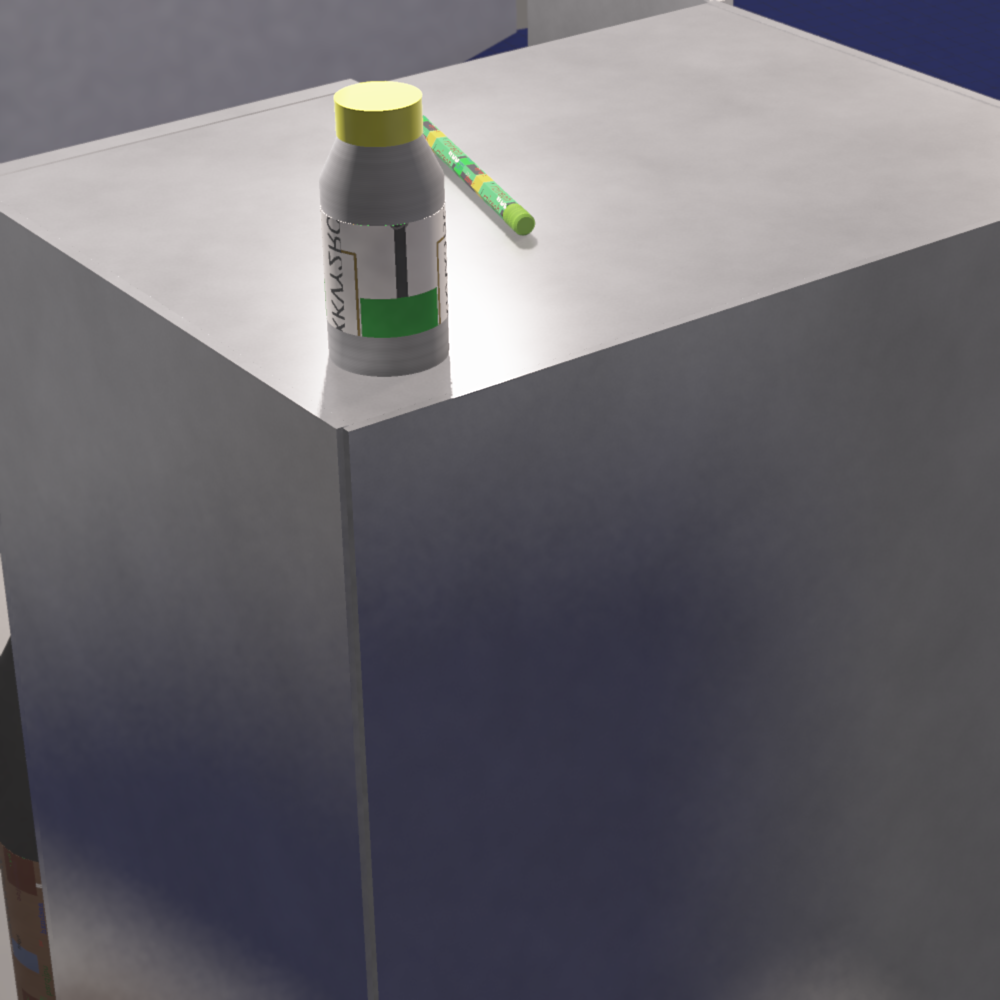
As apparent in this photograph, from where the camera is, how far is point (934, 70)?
19.382ft

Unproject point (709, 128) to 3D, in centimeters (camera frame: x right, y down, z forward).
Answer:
(9.1, -16.2, 113.4)

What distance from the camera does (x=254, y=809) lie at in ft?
3.366

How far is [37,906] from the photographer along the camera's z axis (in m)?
1.406

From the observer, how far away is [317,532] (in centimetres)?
91.1

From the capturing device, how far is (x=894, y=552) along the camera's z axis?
107.1 centimetres

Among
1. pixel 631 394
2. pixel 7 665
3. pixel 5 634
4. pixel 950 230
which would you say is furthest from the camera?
pixel 5 634

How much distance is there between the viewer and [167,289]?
98.8 cm

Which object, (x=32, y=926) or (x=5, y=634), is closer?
(x=32, y=926)

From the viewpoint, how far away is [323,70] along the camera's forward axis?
5.513m

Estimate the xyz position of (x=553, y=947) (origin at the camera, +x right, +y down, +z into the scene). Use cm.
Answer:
(2.1, 17.8, 103.7)

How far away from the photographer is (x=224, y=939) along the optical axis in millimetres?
1091

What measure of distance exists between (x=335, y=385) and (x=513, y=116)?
28.4 cm

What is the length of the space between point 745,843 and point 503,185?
29.1 cm

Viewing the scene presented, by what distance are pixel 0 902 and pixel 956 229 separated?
2.795ft

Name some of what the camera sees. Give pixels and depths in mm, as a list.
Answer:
- bottle (384, 235): 889 mm

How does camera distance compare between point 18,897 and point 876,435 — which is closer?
point 876,435

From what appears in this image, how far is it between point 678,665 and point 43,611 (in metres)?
0.304
